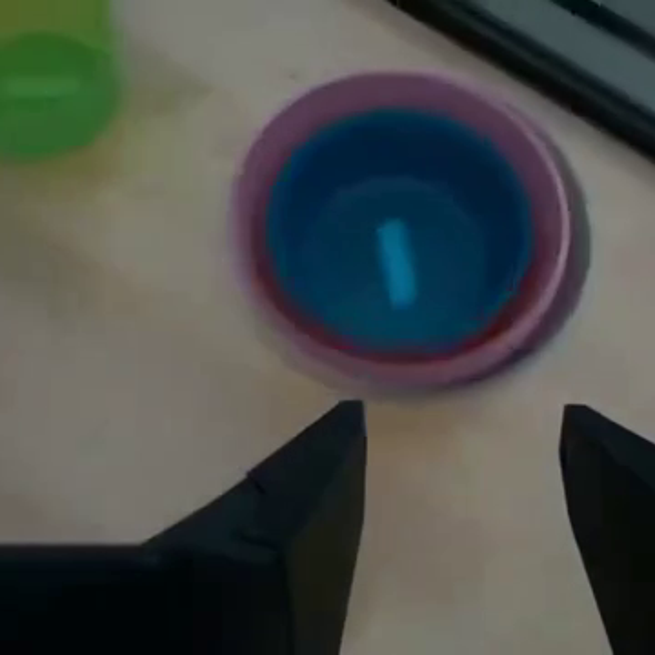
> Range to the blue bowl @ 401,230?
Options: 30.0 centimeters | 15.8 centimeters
30.0 centimeters
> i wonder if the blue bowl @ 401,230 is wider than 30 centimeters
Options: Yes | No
No
